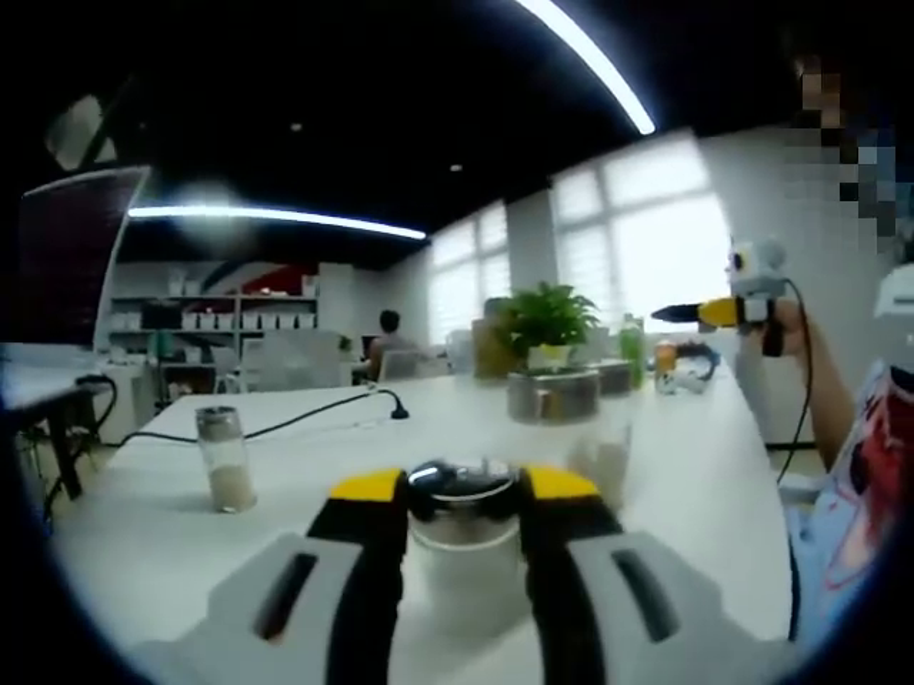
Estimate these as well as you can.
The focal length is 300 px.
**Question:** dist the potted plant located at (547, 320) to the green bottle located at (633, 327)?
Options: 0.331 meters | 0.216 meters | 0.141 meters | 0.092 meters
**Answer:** 0.331 meters

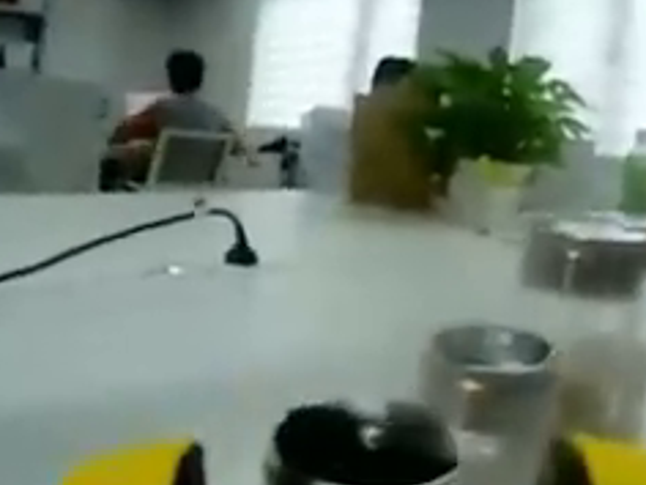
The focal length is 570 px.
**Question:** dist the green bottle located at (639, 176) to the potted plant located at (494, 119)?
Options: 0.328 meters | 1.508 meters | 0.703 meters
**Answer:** 0.328 meters

